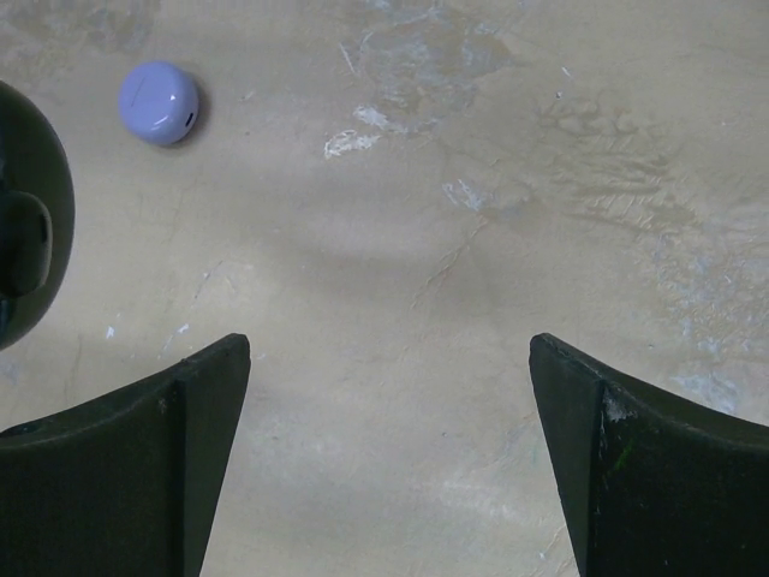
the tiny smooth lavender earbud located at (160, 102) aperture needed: 0.048 m
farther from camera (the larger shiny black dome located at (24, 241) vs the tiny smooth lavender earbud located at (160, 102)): The tiny smooth lavender earbud
